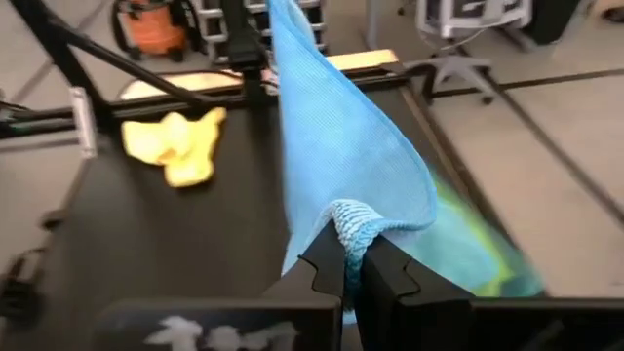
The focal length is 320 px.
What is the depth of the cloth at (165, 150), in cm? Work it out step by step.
Physical size ≈ 17.9 cm
Edge pixels: (128, 154), (214, 146)
Apparent size = √((214 − 128)² + (154 − 146)²) = 86 px
Depth = focal length × physical size ÷ apparent size = 320 × 17.9 ÷ 86 = 66.6 cm
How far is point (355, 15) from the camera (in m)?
2.938
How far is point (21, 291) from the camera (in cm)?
46.4
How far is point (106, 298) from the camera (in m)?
0.461
